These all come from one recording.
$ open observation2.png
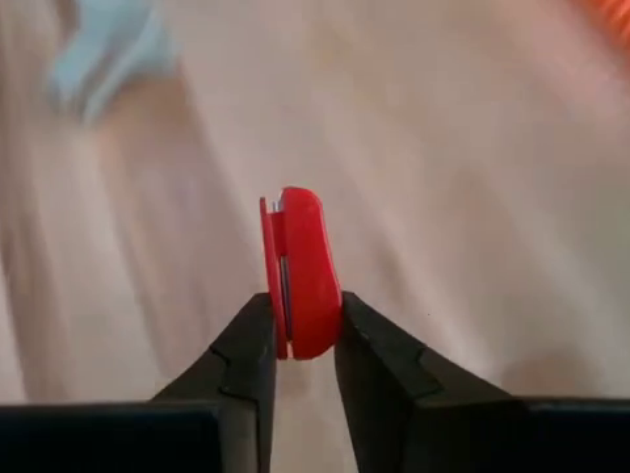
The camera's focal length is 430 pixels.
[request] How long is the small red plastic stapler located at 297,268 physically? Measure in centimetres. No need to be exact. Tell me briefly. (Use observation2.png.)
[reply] 4 centimetres.
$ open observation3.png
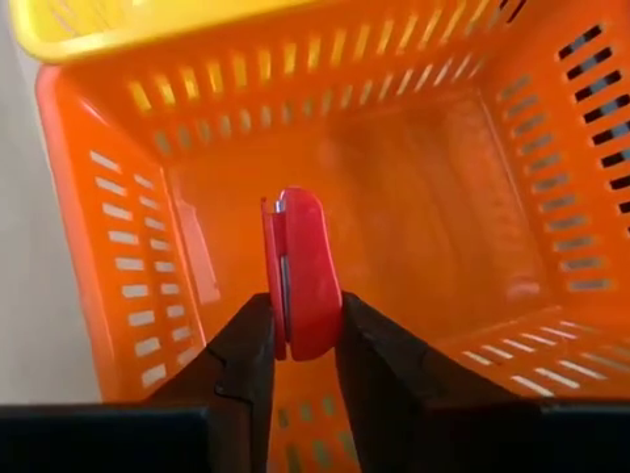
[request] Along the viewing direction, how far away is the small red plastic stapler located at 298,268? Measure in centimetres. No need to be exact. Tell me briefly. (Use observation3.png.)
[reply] I'd say 9 centimetres.
